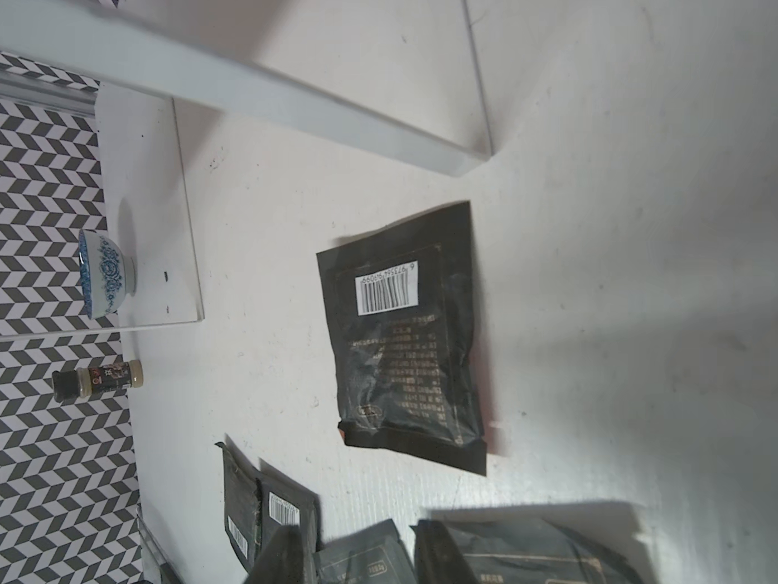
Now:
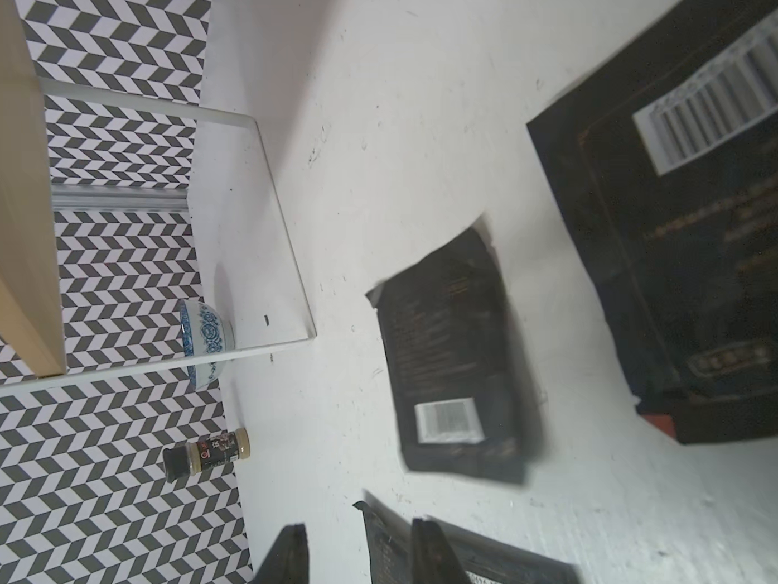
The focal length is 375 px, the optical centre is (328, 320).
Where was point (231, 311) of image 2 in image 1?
[134, 251]
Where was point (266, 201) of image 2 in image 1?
[174, 175]
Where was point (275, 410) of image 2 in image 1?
[166, 355]
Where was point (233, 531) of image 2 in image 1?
[122, 446]
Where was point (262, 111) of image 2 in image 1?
[177, 92]
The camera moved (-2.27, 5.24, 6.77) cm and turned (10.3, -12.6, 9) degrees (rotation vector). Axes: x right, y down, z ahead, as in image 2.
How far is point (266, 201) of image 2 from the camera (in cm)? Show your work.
Same point in image 1: (174, 175)
Lens distortion: small, but non-square pixels can throw off triangulation
Depth ≈ 31.6 cm
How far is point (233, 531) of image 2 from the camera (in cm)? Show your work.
Same point in image 1: (122, 446)
Lens distortion: small, but non-square pixels can throw off triangulation
Depth ≈ 62.9 cm
